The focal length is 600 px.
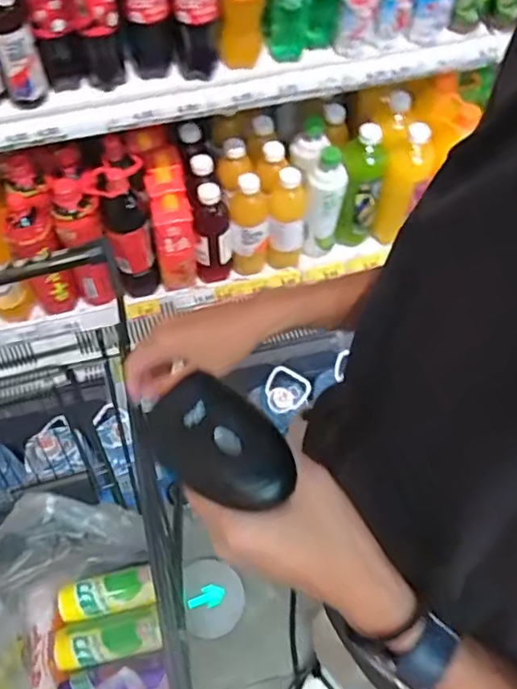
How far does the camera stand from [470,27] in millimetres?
1076

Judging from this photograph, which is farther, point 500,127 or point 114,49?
point 114,49

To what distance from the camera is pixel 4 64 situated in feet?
3.045

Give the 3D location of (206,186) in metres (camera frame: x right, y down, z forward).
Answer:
(-0.101, -0.298, 1.149)

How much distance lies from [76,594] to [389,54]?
102.7cm

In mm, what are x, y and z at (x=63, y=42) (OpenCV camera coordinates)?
(-306, -469, 936)

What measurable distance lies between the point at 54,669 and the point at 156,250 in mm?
765

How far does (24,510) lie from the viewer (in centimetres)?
78.0

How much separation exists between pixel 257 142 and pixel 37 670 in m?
1.058

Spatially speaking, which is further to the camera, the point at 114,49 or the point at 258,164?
the point at 258,164

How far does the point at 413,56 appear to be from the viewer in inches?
42.87

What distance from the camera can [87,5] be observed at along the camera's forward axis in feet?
2.965

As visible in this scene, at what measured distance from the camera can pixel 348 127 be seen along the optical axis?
131.2 cm

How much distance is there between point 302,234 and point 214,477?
3.377 ft

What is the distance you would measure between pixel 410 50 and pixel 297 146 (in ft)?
0.877

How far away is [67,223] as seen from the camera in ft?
3.594

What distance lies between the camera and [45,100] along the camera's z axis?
101.1 centimetres

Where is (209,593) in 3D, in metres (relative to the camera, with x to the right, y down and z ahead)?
(-0.117, 0.586, 1.373)

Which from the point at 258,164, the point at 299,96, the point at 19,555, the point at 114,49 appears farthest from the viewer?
the point at 258,164

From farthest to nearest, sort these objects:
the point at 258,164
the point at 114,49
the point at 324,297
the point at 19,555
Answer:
the point at 258,164 → the point at 114,49 → the point at 19,555 → the point at 324,297

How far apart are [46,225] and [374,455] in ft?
2.792

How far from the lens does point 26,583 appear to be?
0.855 metres
